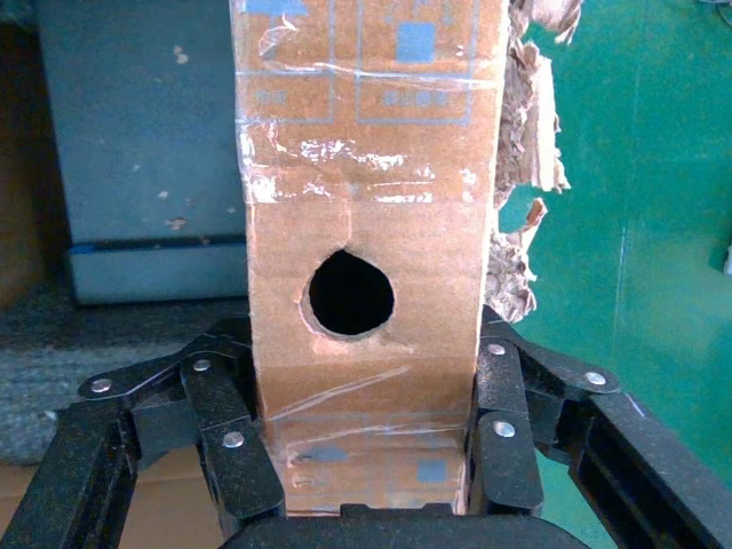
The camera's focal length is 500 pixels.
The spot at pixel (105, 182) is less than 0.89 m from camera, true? yep
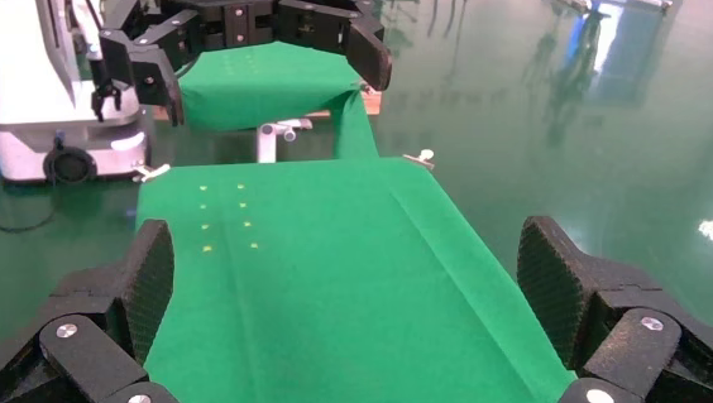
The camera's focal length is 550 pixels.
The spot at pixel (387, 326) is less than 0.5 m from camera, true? nope
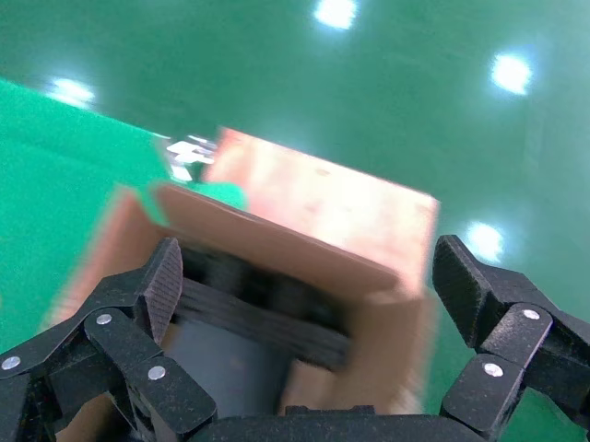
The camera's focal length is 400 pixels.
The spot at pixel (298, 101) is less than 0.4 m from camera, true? nope
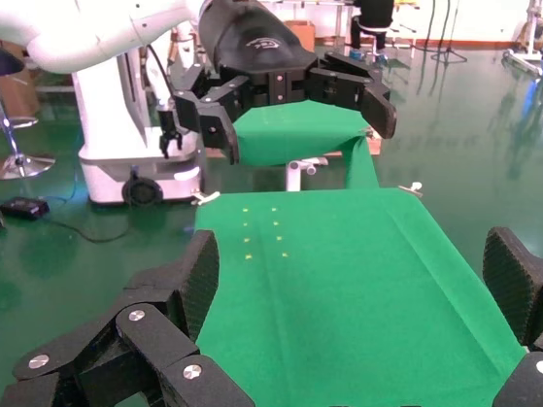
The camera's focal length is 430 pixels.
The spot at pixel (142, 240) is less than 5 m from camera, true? yep
